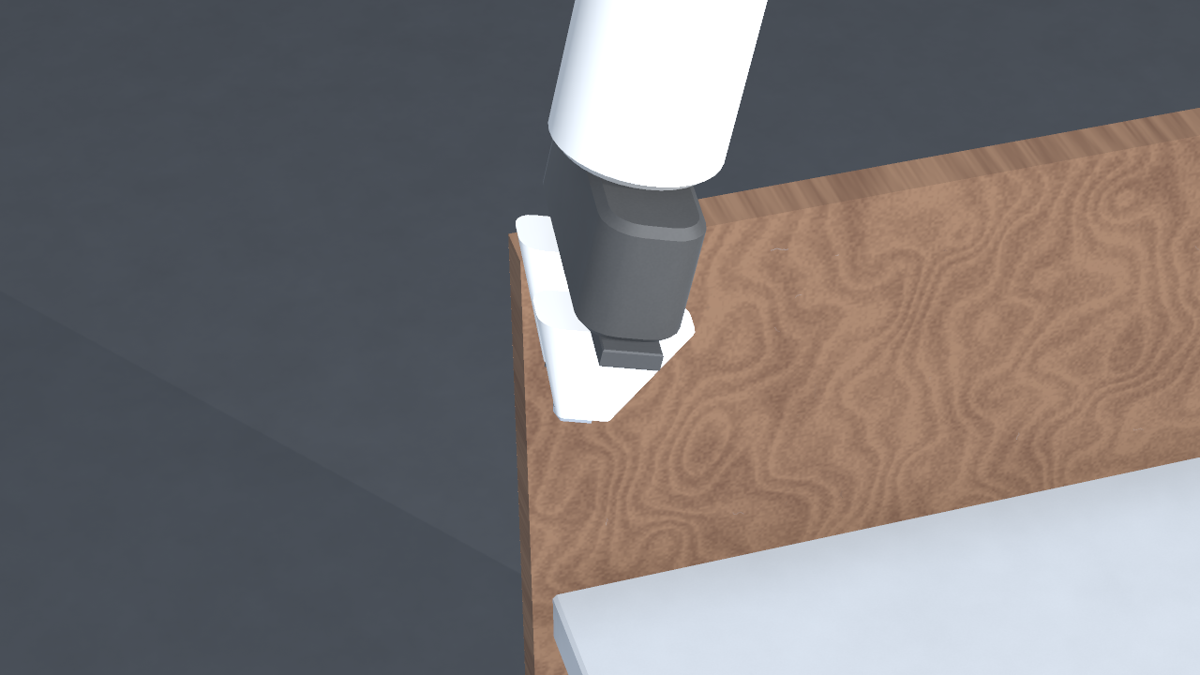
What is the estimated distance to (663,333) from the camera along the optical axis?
2.494ft

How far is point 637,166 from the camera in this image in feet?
2.458

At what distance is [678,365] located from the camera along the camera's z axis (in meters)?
1.163

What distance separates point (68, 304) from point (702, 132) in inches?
77.95

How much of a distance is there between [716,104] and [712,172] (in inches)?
1.04

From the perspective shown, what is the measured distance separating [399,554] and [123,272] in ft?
1.707

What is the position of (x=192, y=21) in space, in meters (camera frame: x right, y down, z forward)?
(-0.477, -0.371, 3.053)

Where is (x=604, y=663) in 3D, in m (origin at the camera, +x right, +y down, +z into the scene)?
(0.002, 0.150, 1.197)

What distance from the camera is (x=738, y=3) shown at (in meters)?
0.726

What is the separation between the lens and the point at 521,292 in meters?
1.112

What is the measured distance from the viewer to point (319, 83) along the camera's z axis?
2950 millimetres

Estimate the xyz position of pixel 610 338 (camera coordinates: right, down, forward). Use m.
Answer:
(0.003, 0.000, 0.761)

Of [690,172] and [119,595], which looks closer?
[690,172]

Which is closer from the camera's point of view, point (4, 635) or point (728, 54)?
point (728, 54)

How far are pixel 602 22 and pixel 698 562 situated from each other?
1.805ft

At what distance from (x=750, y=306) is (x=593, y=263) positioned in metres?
0.409

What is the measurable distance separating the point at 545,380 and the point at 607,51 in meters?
0.423

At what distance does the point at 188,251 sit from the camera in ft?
8.893

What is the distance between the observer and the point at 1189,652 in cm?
120.0

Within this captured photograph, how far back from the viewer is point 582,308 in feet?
2.489

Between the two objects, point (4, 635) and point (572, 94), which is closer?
point (572, 94)
